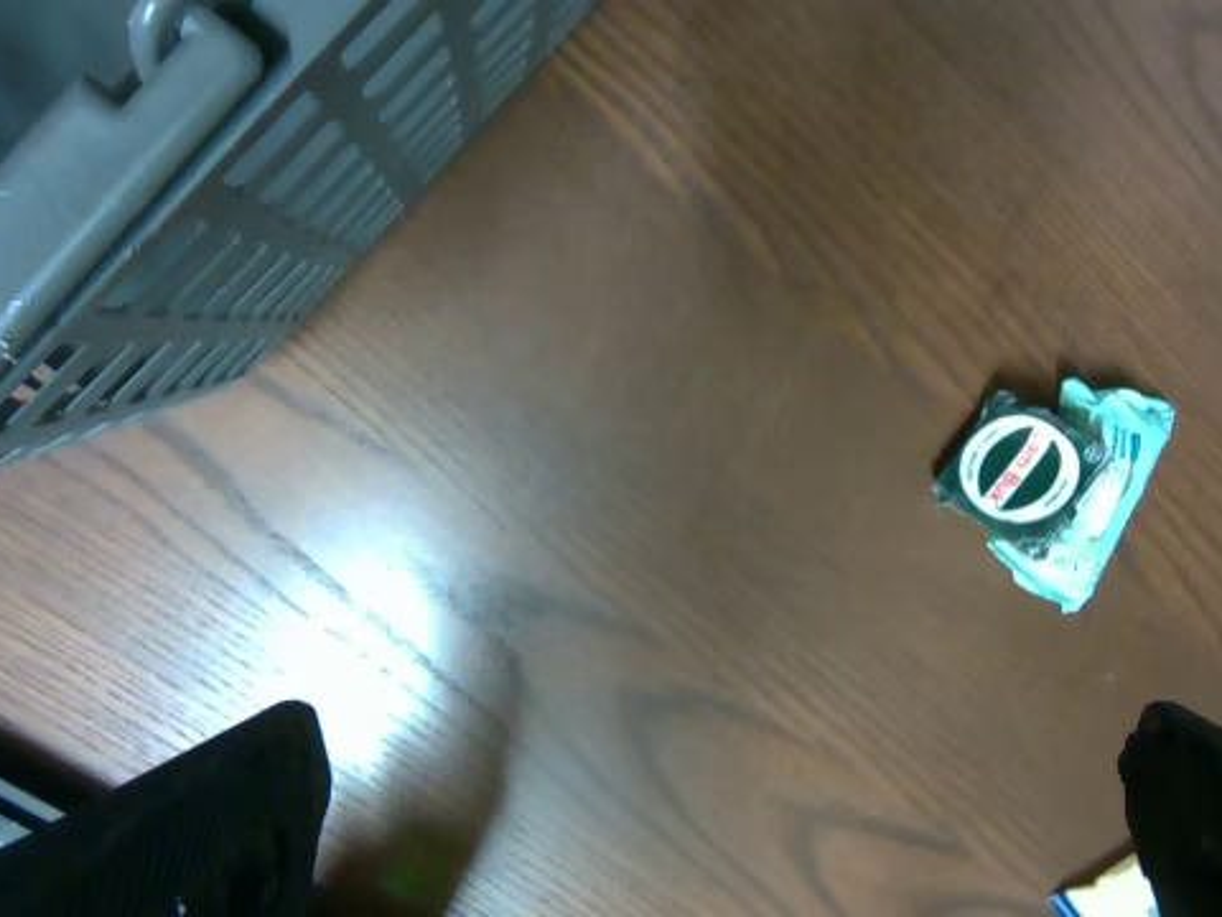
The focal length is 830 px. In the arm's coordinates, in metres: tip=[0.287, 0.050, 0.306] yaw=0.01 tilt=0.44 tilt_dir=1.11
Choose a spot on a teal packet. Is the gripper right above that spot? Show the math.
Teal packet: at (1116, 421)
Spot straight below the gripper: (582, 486)
Offset right in the picture ≈ 0.268 m
Offset up in the picture ≈ 0.033 m
Picture right, in the arm's axes = (cos(yaw), sin(yaw)) = (cos(0.01), sin(0.01)) = (1.000, 0.010)
Picture up, in the arm's axes = (-sin(yaw), cos(yaw)) = (-0.010, 1.000)
Move = offset right × picture right + offset up × picture up = 0.268 × (1.000, 0.010) + 0.033 × (-0.010, 1.000) = (0.268, 0.036) m
New position = tip + move = (0.287, 0.050) + (0.268, 0.036) = (0.555, 0.086) m
Distance to move = √(0.268² + 0.036²) = 0.270 m
Lined up (within 0.02 m)? 0.270 ≥ 0.02, so no
